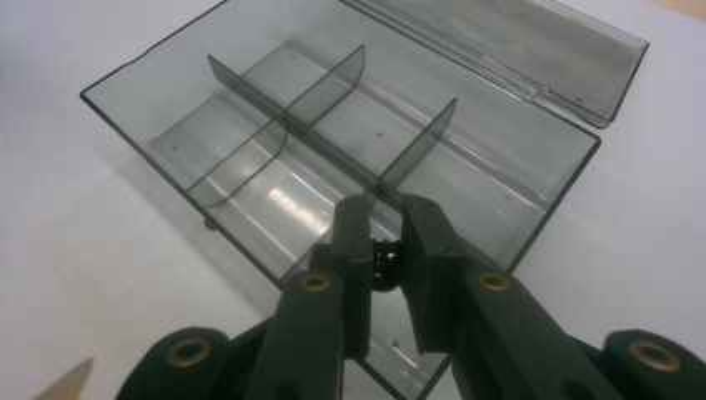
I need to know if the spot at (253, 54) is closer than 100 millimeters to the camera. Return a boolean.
false
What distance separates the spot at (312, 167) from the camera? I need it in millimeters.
187 millimeters
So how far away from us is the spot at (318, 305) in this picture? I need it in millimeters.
62 millimeters
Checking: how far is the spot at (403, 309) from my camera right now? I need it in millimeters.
156 millimeters
